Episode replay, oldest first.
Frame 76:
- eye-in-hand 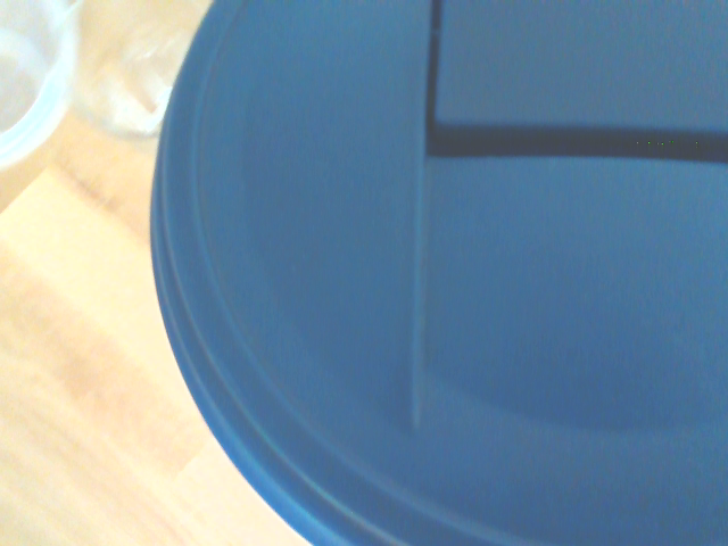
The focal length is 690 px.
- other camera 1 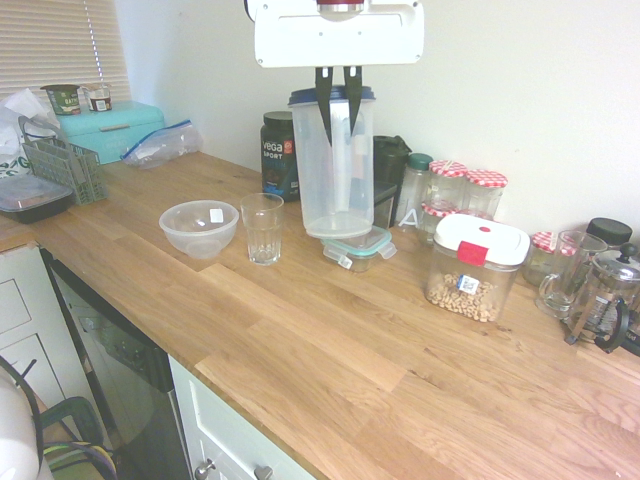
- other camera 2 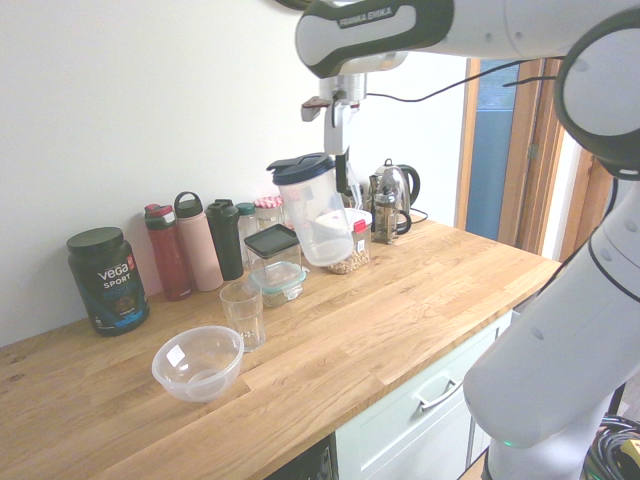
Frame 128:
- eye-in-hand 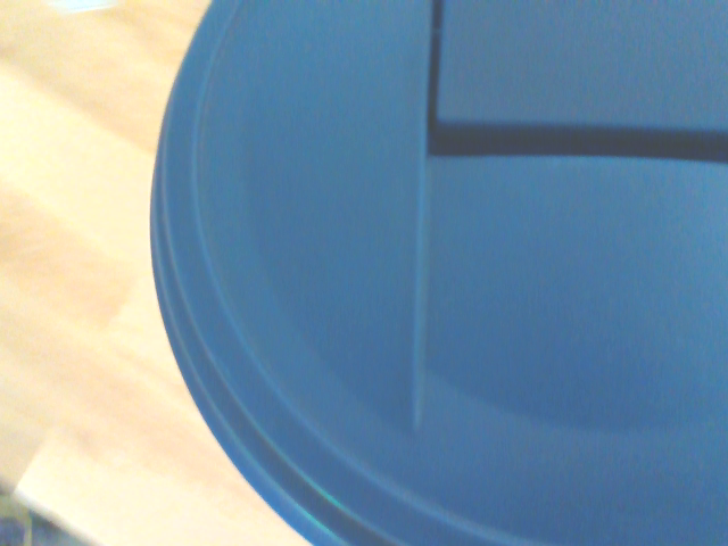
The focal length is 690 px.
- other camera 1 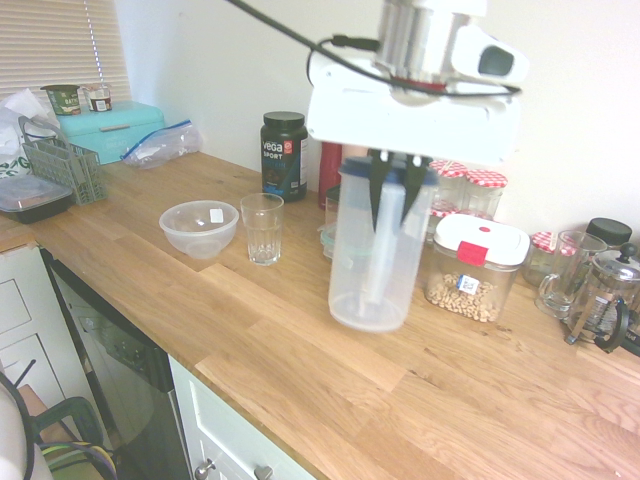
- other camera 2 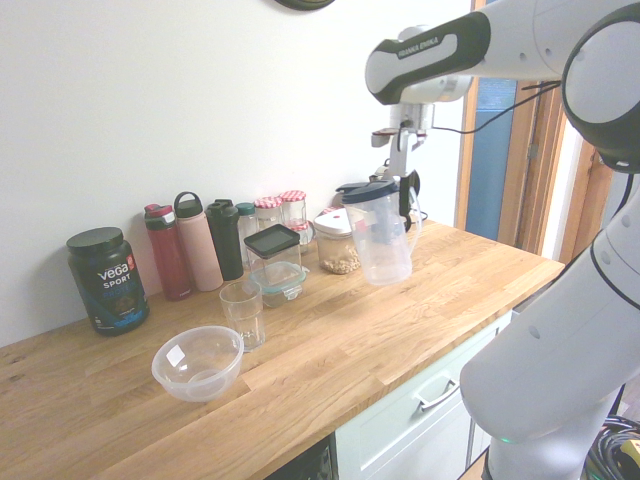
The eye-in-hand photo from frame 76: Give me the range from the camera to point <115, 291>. 448 mm.
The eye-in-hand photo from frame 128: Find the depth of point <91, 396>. 406 mm.
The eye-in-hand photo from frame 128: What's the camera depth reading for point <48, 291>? 412 mm.
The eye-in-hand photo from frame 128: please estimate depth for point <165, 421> 403 mm.
